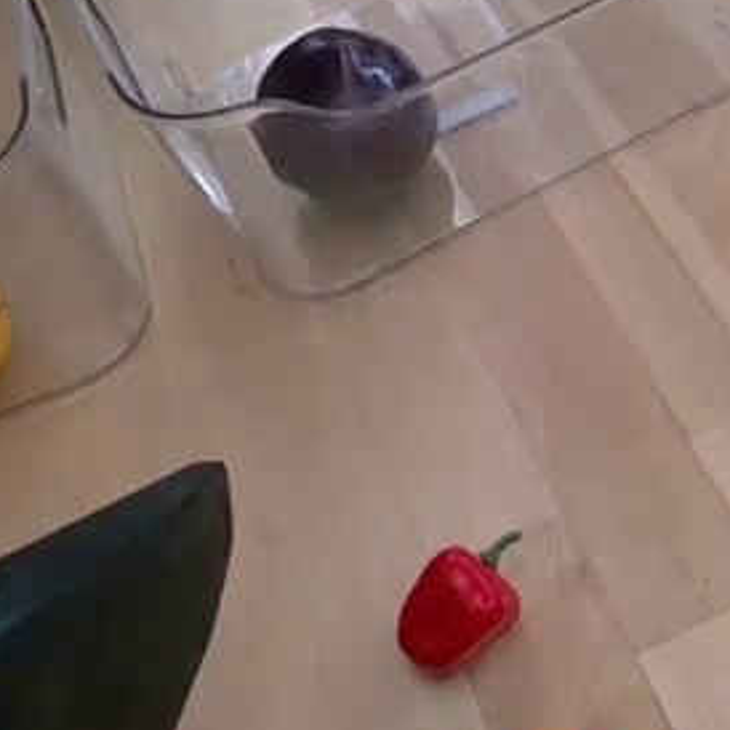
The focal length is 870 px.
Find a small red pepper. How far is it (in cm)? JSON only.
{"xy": [459, 606], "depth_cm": 24.3}
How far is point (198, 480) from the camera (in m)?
0.10
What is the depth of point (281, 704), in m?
0.26
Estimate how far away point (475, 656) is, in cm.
25.7
